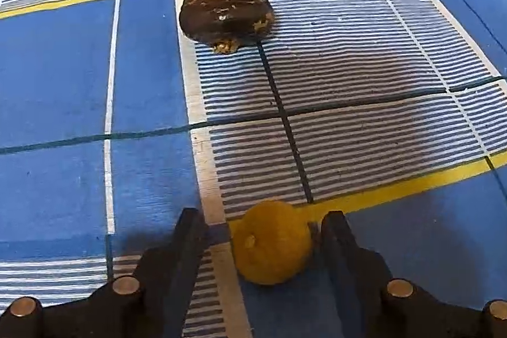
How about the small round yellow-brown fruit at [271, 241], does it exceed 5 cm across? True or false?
false
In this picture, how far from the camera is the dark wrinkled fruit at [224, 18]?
about 15.0 cm
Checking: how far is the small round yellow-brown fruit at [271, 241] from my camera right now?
about 10.6 cm
